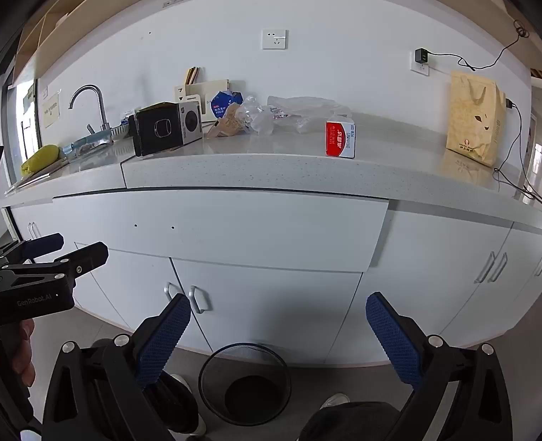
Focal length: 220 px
Operator: What is the distance between the camera and the black box? Report lengths in m. If it isn't there, say "not visible".
Robot: 0.324 meters
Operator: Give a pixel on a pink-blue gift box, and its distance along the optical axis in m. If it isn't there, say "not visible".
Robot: not visible
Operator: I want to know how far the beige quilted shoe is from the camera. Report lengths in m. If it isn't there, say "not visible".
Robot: not visible
Operator: Could you estimate how far the point at [167, 324] is from the camera? Report lengths in m.
Robot: 0.077 meters
